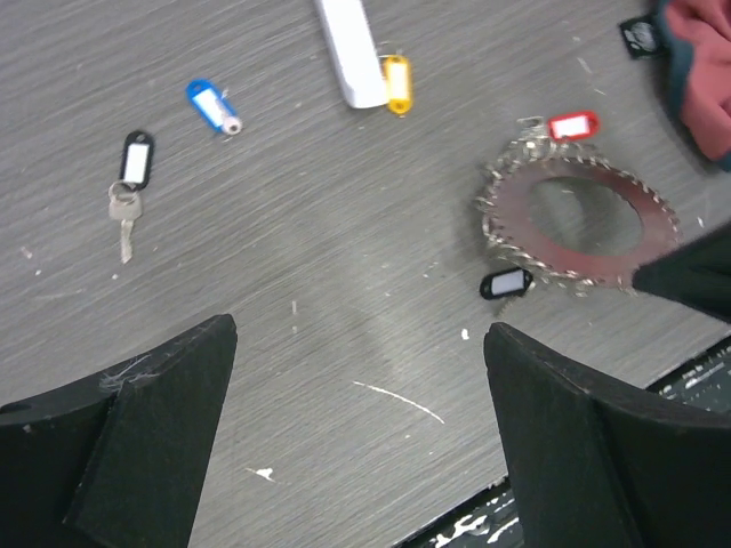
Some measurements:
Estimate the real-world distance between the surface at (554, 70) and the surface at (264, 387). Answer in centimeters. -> 36.0 cm
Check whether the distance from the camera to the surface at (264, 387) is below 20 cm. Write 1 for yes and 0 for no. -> 0
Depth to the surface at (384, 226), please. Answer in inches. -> 14.2 in
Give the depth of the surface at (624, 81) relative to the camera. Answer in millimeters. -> 389 mm
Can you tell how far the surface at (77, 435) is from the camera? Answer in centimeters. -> 6.8 cm
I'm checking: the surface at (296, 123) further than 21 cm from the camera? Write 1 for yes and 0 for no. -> 1
